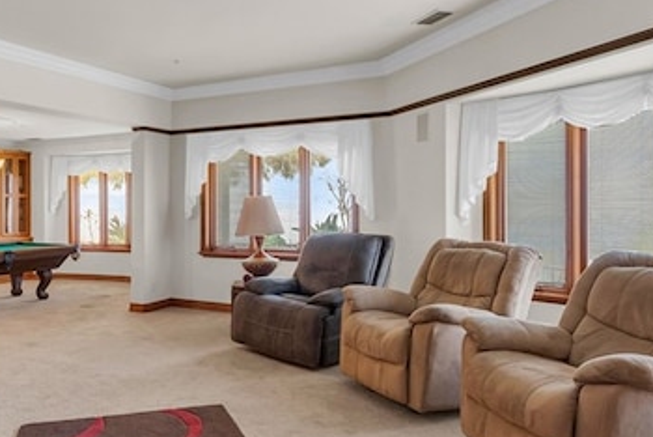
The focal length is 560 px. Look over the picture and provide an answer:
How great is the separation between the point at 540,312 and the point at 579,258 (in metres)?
0.50

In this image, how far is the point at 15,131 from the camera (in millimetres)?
7806

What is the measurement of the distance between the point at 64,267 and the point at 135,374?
19.7ft

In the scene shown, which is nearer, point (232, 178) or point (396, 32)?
point (396, 32)

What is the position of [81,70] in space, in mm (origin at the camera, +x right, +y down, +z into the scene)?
(-2406, -1453, 5187)

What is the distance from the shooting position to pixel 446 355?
322cm

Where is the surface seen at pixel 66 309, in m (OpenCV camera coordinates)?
(-3.14, 1.09, 6.30)

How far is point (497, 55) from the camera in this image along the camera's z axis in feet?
13.8

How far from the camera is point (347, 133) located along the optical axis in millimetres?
5747

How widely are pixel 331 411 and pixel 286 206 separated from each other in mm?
3386

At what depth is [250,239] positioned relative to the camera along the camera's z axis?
21.0 ft

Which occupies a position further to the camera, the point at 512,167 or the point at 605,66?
the point at 512,167

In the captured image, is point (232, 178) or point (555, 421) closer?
point (555, 421)

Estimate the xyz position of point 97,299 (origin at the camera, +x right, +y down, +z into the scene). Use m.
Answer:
(-3.03, 1.07, 6.98)

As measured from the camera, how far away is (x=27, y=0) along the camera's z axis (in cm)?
354

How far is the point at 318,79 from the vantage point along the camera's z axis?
231 inches

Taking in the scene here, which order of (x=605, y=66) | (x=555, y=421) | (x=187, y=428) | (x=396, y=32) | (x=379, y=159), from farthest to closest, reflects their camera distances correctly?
(x=379, y=159)
(x=396, y=32)
(x=605, y=66)
(x=187, y=428)
(x=555, y=421)

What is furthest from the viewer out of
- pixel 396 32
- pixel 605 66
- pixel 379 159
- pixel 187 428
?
pixel 379 159

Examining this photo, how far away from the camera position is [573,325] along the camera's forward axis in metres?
3.09

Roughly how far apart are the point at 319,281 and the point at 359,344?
1.22m

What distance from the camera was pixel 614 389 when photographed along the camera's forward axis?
2.20 metres

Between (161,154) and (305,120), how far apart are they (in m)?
1.81

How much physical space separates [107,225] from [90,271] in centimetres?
82
